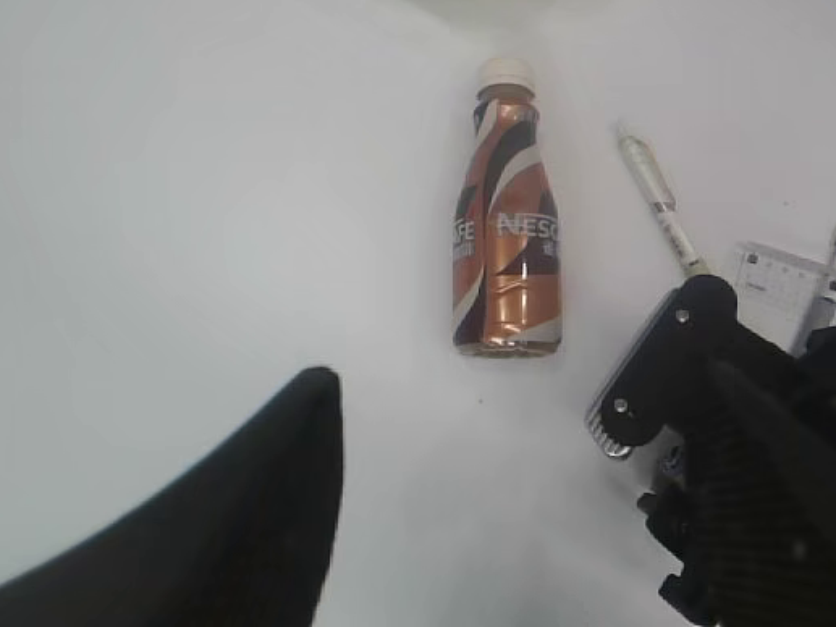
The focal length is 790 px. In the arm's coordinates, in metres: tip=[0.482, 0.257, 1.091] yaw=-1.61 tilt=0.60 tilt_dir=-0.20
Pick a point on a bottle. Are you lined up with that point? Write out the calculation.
Bottle: at (506, 218)
Spot straight below the gripper: (443, 399)
Gap right in the image ≈ 0.027 m
Gap up in the image ≈ 0.091 m
Image right, in the arm's axes = (cos(yaw), sin(yaw)) = (cos(-1.61), sin(-1.61)) = (-0.039, -0.999)
Image up, in the arm's axes = (-sin(yaw), cos(yaw)) = (0.999, -0.039)
Move = gap right × image right + gap up × image up = 0.027 × (-0.039, -0.999) + 0.091 × (0.999, -0.039) = (0.090, -0.031) m
New position = tip + move = (0.482, 0.257) + (0.090, -0.031) = (0.572, 0.226) m
Length of the move = √(0.090² + (-0.031)²) = 0.095 m
Lined up (within 0.02 m)? 0.095 ≥ 0.02, so no
